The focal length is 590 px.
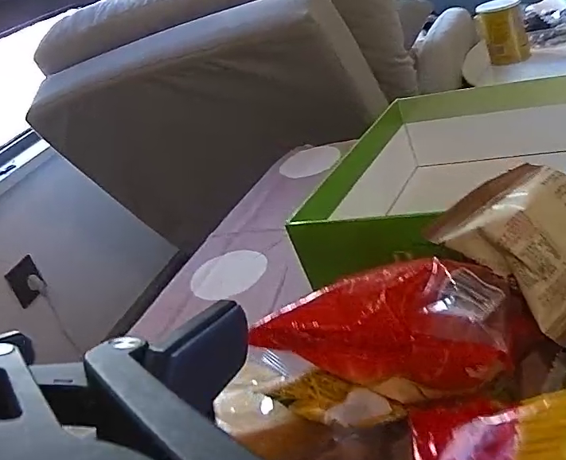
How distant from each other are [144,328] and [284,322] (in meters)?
0.21

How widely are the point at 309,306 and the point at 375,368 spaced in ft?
0.13

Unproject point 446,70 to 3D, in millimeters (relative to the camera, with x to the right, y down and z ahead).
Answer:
(286, -284, 997)

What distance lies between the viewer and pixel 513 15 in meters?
0.97

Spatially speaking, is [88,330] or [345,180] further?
[88,330]

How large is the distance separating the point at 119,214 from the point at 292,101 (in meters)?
0.84

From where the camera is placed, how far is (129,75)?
76.6 cm

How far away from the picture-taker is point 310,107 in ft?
2.45

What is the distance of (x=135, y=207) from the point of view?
41.49 inches

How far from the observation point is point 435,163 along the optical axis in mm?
495

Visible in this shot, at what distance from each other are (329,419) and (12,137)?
1275 mm

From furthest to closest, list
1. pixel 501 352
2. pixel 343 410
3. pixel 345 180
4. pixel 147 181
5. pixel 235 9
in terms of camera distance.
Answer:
pixel 147 181
pixel 235 9
pixel 345 180
pixel 343 410
pixel 501 352

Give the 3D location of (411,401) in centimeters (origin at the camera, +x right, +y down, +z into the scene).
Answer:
(5.4, 7.7, 25.2)

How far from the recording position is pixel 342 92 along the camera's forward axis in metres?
0.72

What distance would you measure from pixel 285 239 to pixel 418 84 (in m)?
0.54

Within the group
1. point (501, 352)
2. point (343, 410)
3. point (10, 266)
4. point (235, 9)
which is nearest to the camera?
point (501, 352)

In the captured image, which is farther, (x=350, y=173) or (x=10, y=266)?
(x=10, y=266)

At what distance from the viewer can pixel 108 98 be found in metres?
0.81

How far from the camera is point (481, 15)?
1.00m

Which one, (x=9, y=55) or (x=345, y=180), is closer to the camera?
(x=345, y=180)

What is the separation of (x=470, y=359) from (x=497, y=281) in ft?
0.15

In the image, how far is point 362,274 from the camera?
0.26m

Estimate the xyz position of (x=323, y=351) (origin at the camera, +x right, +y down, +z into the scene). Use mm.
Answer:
(17, 54, 262)
